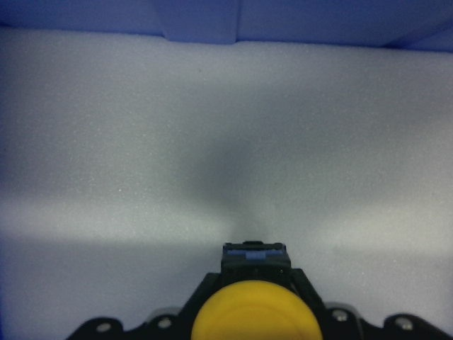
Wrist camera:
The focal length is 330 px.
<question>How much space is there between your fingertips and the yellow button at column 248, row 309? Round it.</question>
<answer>2 inches</answer>
